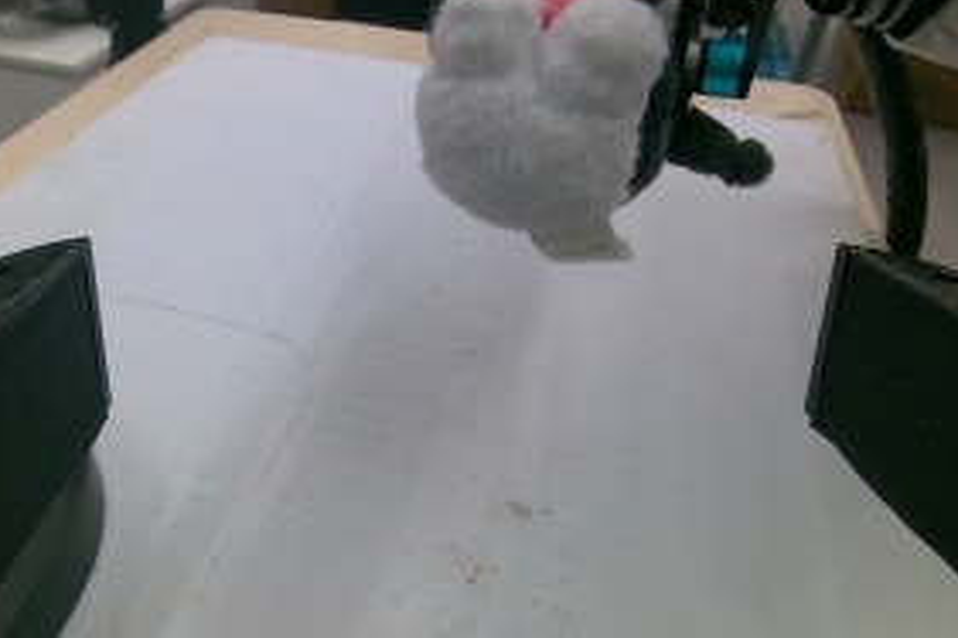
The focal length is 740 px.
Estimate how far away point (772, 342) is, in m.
0.358
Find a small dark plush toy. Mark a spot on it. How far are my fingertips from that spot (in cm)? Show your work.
Where the fingertips would meet: at (445, 276), depth ≈ 11.4 cm
Small dark plush toy: at (554, 114), depth ≈ 14.1 cm
Forward = object depth − fingertip depth = 14.1 − 11.4 = 2.7 cm
Right of the fingertips ≈ 2.3 cm
Down from the fingertips ≈ -2.9 cm
Straight-line distance = √(forward² + right² + down²) = √(2.7² + 2.3² + (-2.9)²) = 4.6 cm
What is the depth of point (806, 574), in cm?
26.5
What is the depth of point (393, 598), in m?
0.255
